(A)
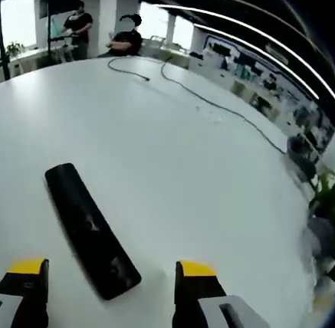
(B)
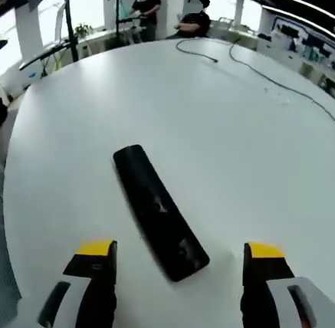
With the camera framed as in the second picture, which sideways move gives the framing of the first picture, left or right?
Right.
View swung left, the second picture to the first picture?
No.
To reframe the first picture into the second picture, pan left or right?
Left.
